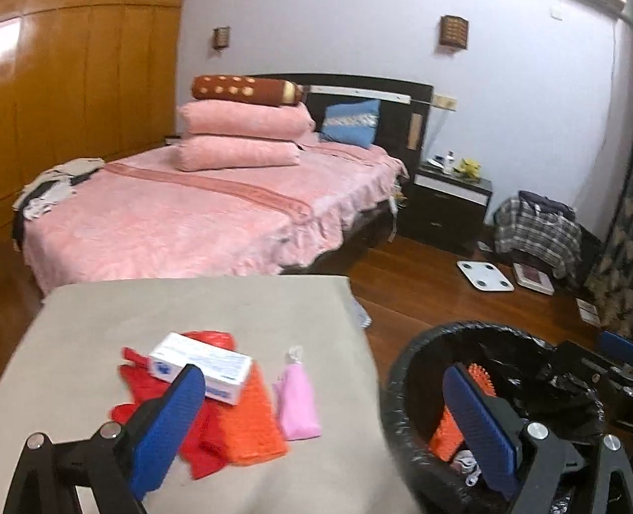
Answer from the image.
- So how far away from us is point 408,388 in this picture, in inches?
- roughly 13.3 inches
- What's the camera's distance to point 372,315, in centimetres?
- roughly 124.7 centimetres
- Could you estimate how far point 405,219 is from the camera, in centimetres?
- roughly 188.9 centimetres
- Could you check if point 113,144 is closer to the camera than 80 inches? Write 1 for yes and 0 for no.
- 0
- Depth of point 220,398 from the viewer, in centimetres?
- roughly 27.8 centimetres
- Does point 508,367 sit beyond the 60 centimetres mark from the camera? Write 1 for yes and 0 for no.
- 0
